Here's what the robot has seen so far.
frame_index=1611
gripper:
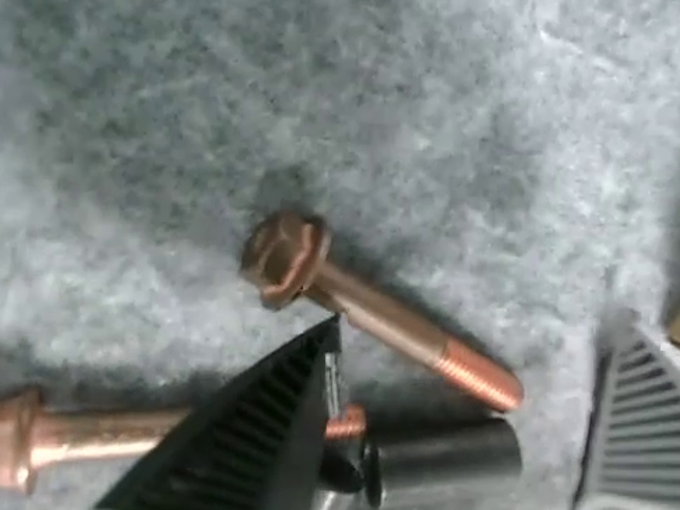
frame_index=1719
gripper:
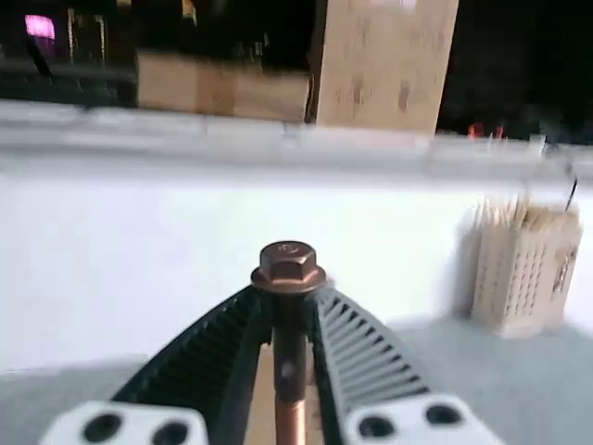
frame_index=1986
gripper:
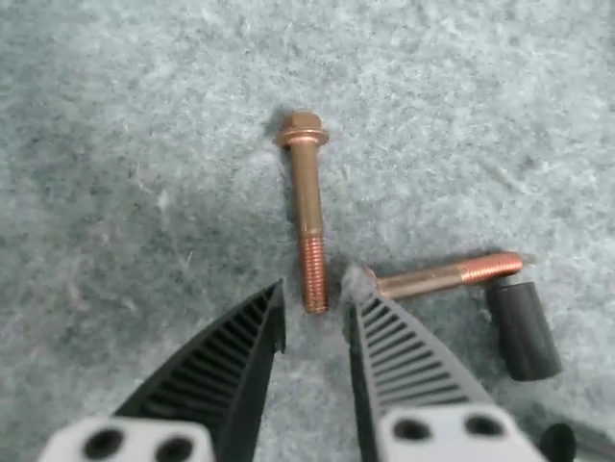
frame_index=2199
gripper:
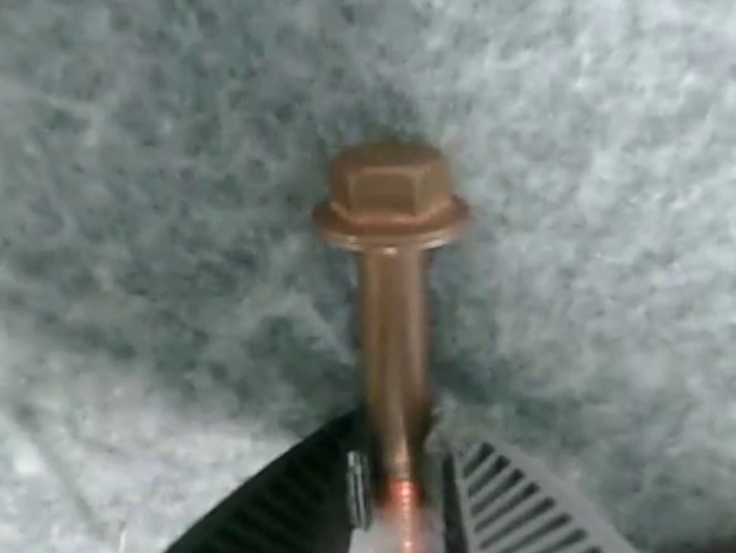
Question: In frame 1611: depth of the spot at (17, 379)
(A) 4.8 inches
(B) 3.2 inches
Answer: A

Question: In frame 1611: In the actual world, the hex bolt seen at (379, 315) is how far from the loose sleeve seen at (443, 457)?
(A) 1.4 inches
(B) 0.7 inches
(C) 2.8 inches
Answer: A

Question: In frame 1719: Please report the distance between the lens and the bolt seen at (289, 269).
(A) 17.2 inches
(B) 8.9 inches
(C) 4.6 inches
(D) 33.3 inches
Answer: C

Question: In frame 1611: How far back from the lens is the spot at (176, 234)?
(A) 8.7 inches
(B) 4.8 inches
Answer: B

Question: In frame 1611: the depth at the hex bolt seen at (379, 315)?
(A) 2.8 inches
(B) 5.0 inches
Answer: B

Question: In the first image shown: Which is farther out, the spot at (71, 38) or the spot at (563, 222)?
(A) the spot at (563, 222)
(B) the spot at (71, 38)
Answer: A

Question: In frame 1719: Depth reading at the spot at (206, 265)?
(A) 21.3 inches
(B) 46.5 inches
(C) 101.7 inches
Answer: A

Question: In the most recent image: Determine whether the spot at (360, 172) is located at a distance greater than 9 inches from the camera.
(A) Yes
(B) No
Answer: B

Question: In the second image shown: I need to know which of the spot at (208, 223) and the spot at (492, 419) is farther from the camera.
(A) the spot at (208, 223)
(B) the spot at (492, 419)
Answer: A

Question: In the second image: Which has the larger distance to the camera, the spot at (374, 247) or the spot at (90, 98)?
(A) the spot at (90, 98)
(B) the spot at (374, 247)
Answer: A

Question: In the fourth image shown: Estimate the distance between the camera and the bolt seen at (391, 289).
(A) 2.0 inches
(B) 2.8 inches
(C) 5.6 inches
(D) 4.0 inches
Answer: D

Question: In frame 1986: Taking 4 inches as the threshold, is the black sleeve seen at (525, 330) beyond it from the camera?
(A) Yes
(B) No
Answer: A

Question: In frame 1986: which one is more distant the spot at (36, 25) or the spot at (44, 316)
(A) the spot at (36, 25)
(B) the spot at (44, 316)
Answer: A

